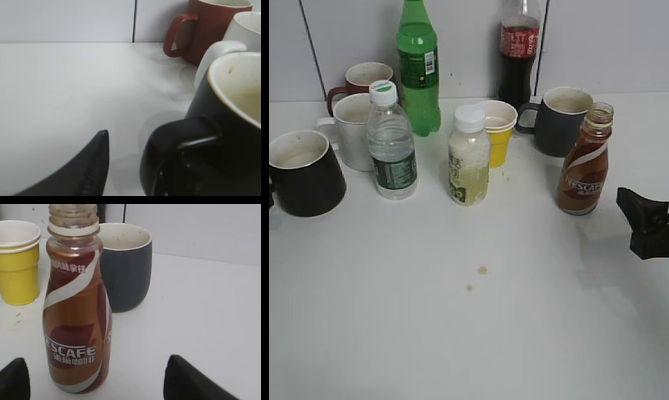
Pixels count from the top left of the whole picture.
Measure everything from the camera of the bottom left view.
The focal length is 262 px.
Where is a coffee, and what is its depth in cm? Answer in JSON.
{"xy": [76, 306], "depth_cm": 17.2}
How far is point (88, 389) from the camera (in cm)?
22.7
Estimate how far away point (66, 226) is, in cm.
14.7
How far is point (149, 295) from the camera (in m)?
0.352
